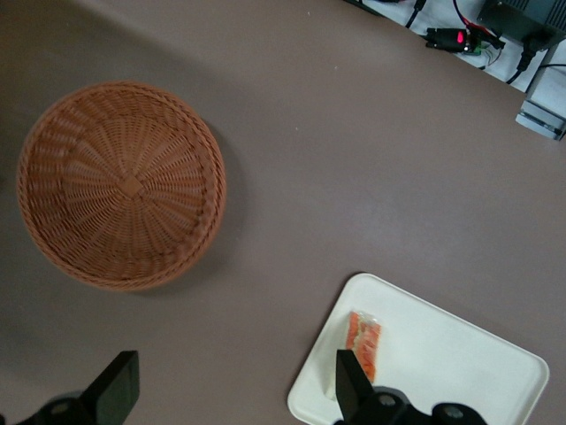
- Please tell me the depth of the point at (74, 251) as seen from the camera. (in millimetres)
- 497 millimetres
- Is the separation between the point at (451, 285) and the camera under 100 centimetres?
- yes
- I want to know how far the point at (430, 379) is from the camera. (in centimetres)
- 55.3 centimetres
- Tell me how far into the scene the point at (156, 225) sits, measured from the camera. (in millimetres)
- 516 millimetres
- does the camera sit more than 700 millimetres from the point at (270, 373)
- no
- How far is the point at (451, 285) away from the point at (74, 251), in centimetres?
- 58.0 centimetres
